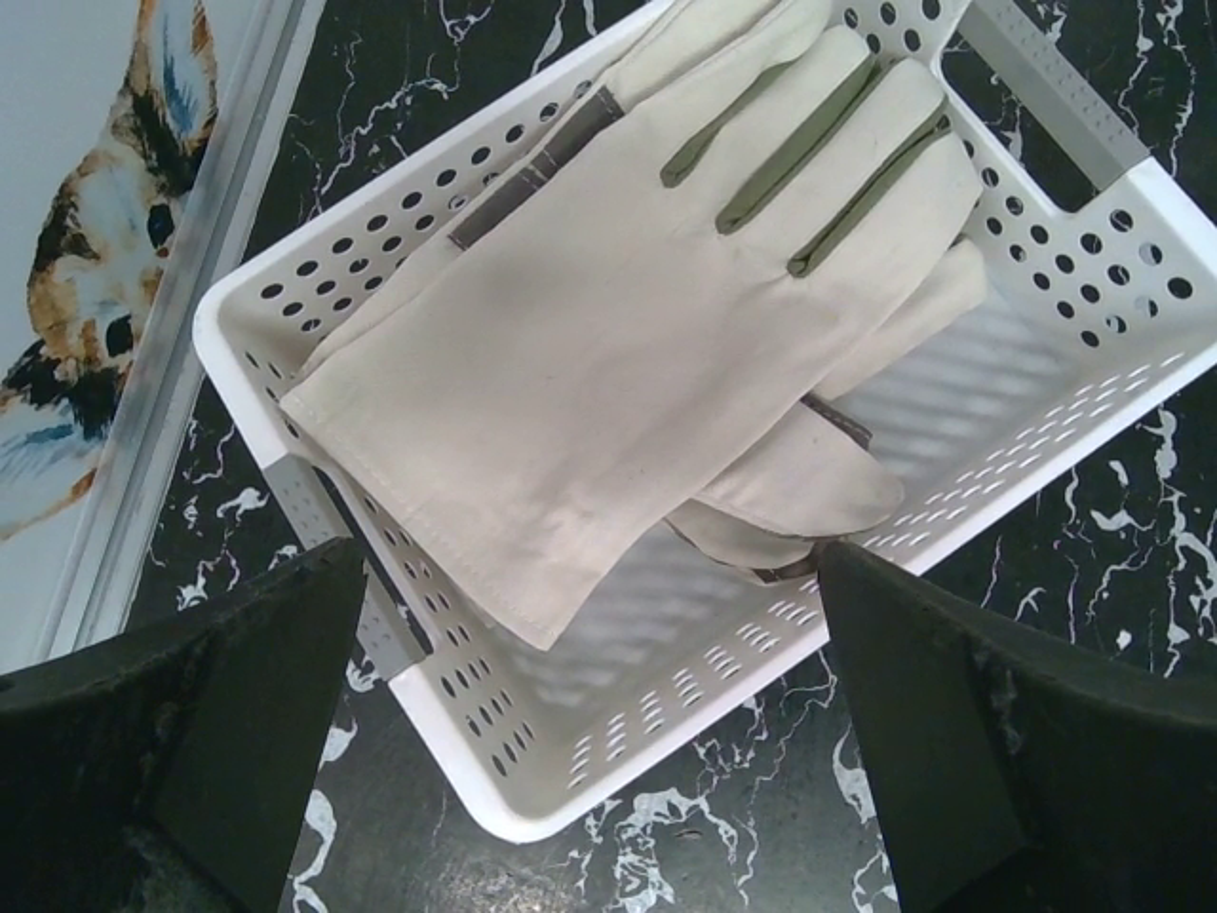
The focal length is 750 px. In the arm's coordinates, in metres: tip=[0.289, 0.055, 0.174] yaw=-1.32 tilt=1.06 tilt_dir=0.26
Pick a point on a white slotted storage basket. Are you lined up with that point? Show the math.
White slotted storage basket: at (1096, 324)
Going straight down, the gripper lands at: (600, 577)
Error right in the picture ≈ 0.190 m
Error up in the picture ≈ 0.097 m
Picture right, in the arm's axes = (cos(yaw), sin(yaw)) = (cos(-1.32), sin(-1.32)) = (0.248, -0.969)
Picture up, in the arm's axes = (-sin(yaw), cos(yaw)) = (0.969, 0.248)
Move = error right × picture right + error up × picture up = 0.190 × (0.248, -0.969) + 0.097 × (0.969, 0.248) = (0.141, -0.160) m
Goal = tip + move = (0.289, 0.055) + (0.141, -0.160) = (0.430, -0.105) m
Distance to move = √(0.141² + (-0.160)²) = 0.213 m
Lined up (within 0.02 m)? 0.213 ≥ 0.02, so no
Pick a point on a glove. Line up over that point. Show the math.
Glove: at (577, 375)
Going straight down, the gripper lands at: (600, 577)
Error right in the picture ≈ -0.009 m
Error up in the picture ≈ 0.074 m
Picture right, in the arm's axes = (cos(yaw), sin(yaw)) = (cos(-1.32), sin(-1.32)) = (0.248, -0.969)
Picture up, in the arm's axes = (-sin(yaw), cos(yaw)) = (0.969, 0.248)
Move = error right × picture right + error up × picture up = -0.009 × (0.248, -0.969) + 0.074 × (0.969, 0.248) = (0.069, 0.027) m
Goal = tip + move = (0.289, 0.055) + (0.069, 0.027) = (0.358, 0.082) m
Distance to move = √(0.069² + 0.027²) = 0.074 m
Lined up to begin with (within 0.02 m)? 0.074 ≥ 0.02, so no
